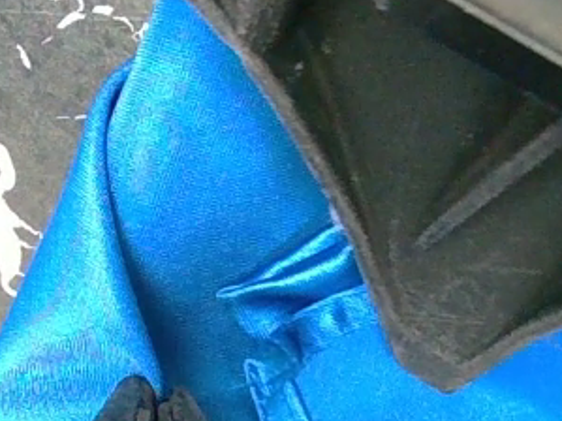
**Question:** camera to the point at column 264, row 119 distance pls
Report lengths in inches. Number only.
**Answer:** 5.5

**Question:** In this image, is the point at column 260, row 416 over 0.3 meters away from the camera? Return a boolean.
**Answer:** False

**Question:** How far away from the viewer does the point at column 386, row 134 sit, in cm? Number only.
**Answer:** 12.1

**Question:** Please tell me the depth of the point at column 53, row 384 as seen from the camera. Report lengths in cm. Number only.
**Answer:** 13.9

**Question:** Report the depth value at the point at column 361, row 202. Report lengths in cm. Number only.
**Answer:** 13.0

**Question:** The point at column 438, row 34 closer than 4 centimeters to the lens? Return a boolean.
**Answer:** False

